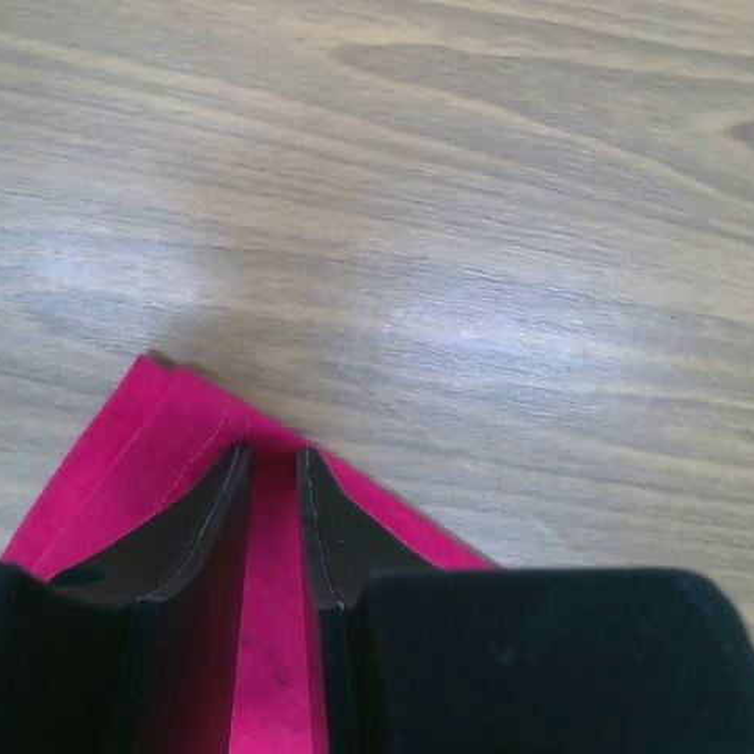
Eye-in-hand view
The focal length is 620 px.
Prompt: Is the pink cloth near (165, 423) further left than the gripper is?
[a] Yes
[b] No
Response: a

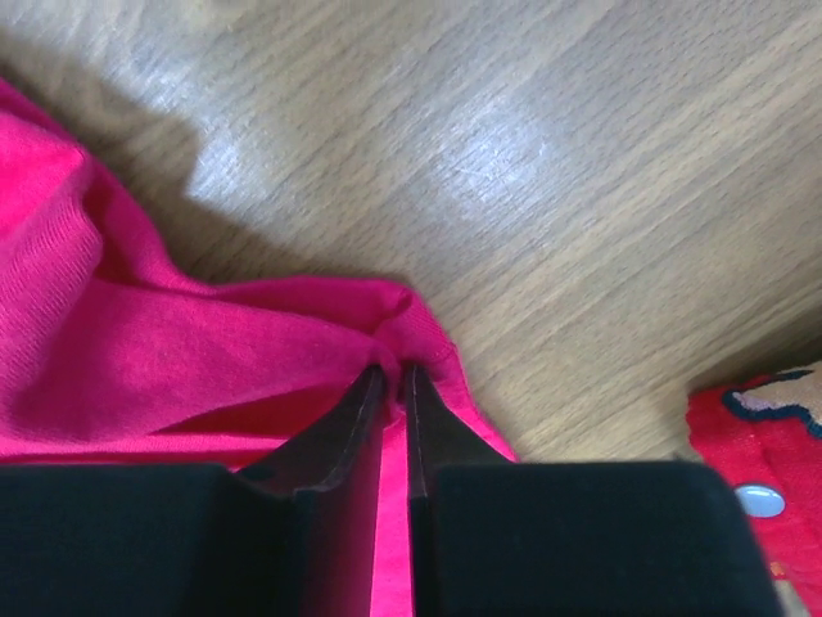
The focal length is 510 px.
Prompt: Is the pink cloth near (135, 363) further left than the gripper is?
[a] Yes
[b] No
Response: a

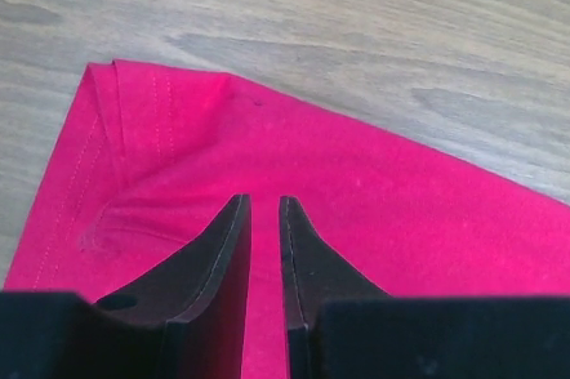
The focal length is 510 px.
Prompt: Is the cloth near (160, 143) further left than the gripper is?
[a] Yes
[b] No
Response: a

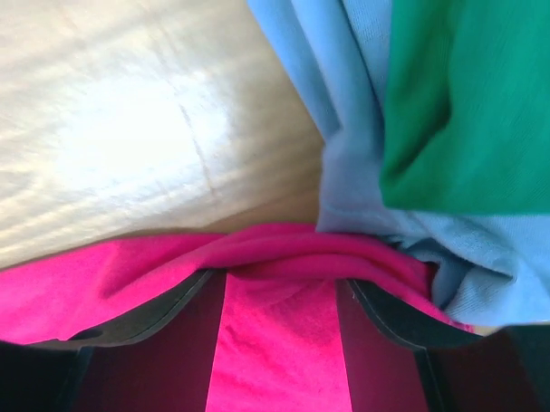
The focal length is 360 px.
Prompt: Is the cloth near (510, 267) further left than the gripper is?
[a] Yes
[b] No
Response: b

